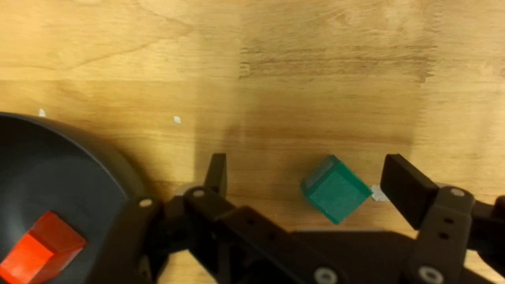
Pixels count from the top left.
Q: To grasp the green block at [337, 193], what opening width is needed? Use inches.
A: 1.5 in
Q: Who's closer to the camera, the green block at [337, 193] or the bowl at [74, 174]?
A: The green block
